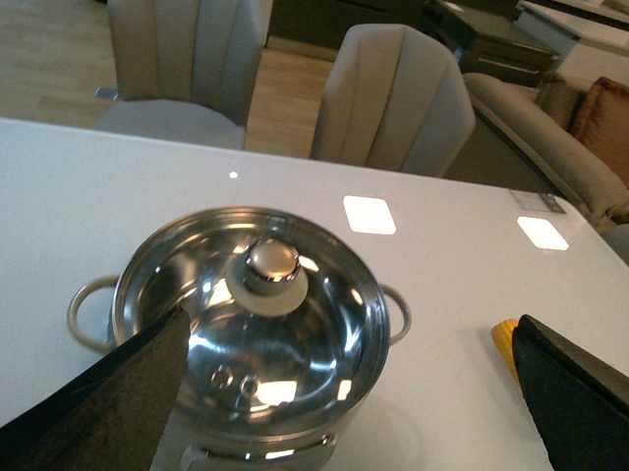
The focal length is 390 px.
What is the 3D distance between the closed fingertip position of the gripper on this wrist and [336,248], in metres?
0.33

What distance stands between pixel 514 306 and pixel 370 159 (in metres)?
0.80

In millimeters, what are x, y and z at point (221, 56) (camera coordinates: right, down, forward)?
(-315, -634, 1335)

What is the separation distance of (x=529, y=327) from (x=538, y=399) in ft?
0.05

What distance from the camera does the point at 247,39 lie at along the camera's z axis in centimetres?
124.7

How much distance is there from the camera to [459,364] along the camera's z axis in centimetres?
52.9

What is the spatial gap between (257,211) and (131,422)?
35.9 centimetres

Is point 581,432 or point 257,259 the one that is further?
point 257,259

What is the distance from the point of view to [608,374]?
0.08 metres

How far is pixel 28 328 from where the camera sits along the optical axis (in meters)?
0.42

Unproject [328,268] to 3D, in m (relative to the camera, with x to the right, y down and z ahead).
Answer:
(0.016, 0.028, 0.415)

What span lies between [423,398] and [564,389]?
43.8 centimetres

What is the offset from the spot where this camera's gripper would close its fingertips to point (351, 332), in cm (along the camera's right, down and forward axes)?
(2.6, 6.4, 26.5)

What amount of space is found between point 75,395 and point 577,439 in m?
0.10

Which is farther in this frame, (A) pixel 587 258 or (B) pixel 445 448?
(A) pixel 587 258

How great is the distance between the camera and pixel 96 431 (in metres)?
0.07

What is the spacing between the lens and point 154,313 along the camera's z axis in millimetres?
345

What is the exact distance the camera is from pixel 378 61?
3.748 feet

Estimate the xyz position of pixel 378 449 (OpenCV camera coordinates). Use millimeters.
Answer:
(71, 227, 423)

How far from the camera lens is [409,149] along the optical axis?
1.29 m

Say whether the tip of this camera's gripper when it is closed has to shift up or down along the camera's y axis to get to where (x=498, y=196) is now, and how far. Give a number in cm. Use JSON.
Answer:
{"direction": "up", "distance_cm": 12.5}

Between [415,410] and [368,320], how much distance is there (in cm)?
17.2

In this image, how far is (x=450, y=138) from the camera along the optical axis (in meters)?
1.17

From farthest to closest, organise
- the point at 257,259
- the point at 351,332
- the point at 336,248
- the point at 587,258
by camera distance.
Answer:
the point at 587,258 > the point at 336,248 > the point at 351,332 > the point at 257,259

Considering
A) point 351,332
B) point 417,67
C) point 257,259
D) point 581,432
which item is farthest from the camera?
point 417,67

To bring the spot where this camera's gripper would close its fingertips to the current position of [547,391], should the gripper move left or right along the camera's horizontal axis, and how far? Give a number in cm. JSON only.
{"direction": "right", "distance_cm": 4.3}
